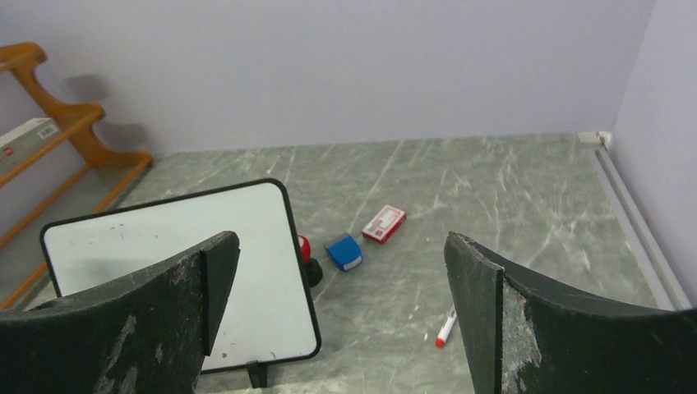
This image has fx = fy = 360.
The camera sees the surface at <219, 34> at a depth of 0.677 m.
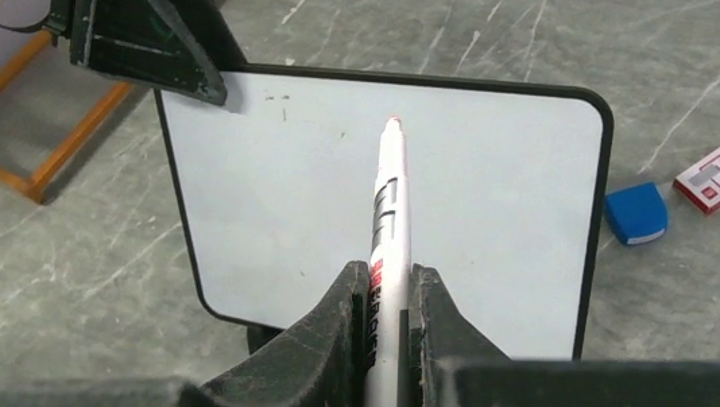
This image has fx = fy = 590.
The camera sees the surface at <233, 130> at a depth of 0.399 m.
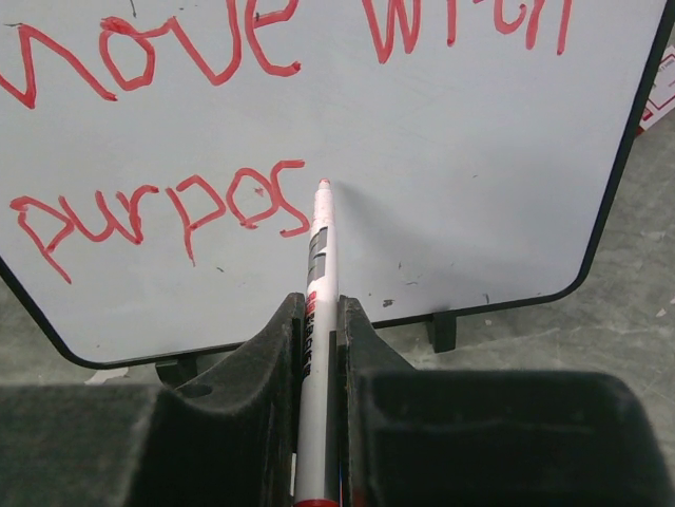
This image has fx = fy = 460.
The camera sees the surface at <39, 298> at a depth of 0.230 m.
